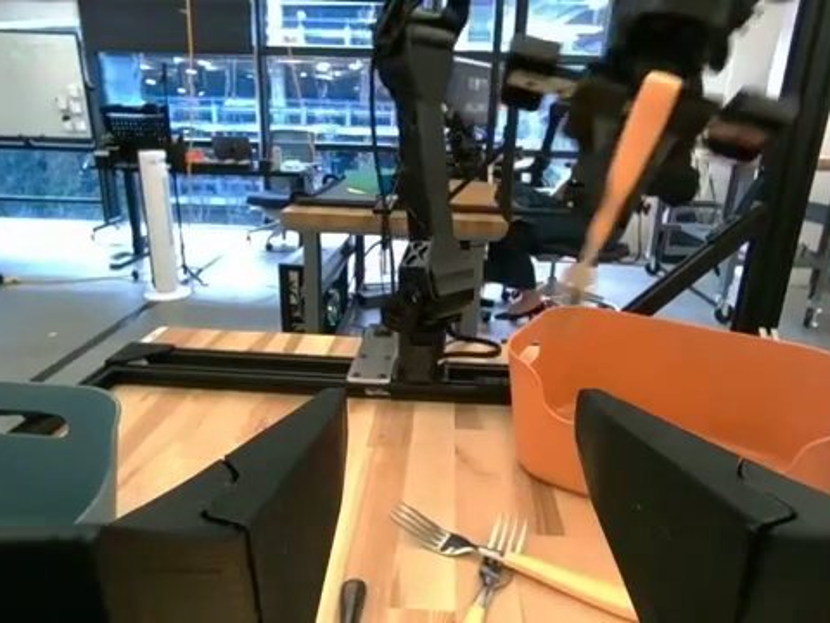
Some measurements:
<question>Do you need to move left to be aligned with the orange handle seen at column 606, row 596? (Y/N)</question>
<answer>N.</answer>
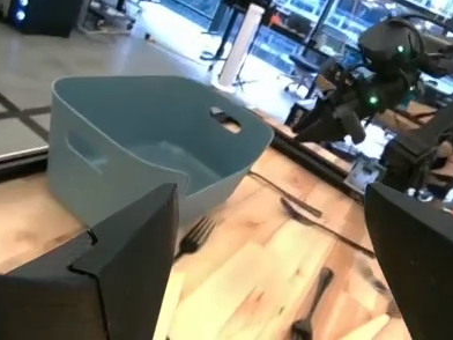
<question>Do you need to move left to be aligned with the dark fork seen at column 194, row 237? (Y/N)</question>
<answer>Y.</answer>
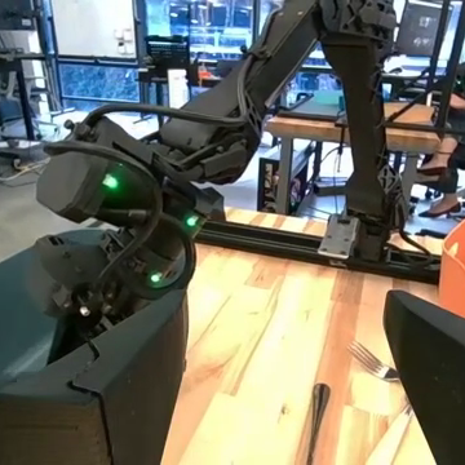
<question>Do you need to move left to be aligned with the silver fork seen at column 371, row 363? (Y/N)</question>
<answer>N.</answer>
